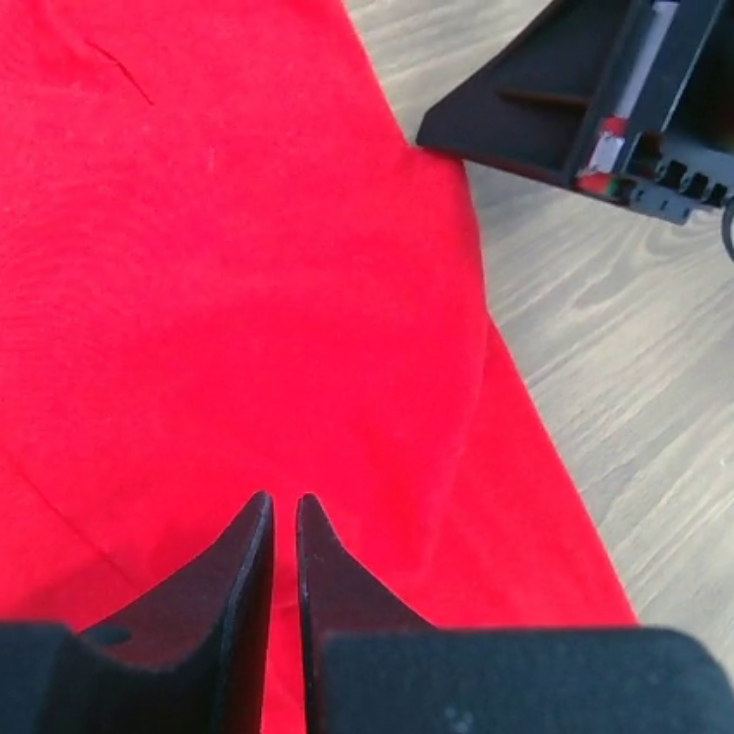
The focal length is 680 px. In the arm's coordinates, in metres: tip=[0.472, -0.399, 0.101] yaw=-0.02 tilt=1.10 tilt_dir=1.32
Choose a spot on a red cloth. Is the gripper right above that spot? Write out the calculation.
Red cloth: pixel (111, 269)
Spot straight below the gripper: (203, 519)
Offset right in the picture ≈ -0.032 m
Offset up in the picture ≈ 0.075 m
Picture right, in the arm's axes = (cos(yaw), sin(yaw)) = (cos(-0.02), sin(-0.02)) = (1.000, -0.020)
Picture up, in the arm's axes = (-sin(yaw), cos(yaw)) = (0.020, 1.000)
Move = offset right · picture right + offset up · picture up = -0.032 · (1.000, -0.020) + 0.075 · (0.020, 1.000) = (-0.030, 0.076) m
Goal = tip + move = (0.472, -0.399) + (-0.030, 0.076) = (0.442, -0.323) m
Length of the move = √((-0.030)² + 0.076²) = 0.082 m
Lined up (within 0.02 m)? 0.082 ≥ 0.02, so no
